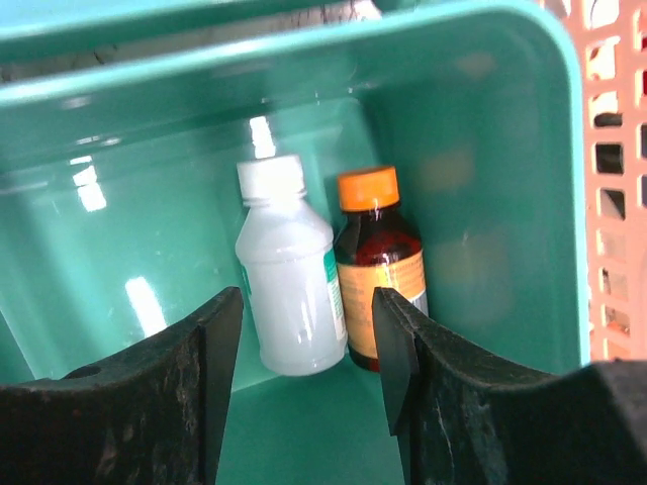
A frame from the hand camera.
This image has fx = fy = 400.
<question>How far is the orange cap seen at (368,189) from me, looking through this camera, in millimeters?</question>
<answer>Approximately 178 mm.</answer>
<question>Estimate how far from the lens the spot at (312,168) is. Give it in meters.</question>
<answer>0.206 m.</answer>
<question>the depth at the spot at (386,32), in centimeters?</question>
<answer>It's 8.7 cm away.</answer>
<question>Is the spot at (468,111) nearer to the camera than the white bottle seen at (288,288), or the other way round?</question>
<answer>Looks like the spot at (468,111).</answer>
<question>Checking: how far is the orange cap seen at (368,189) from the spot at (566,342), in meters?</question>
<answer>The distance is about 0.096 m.</answer>
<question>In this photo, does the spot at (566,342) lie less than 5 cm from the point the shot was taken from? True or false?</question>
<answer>False</answer>
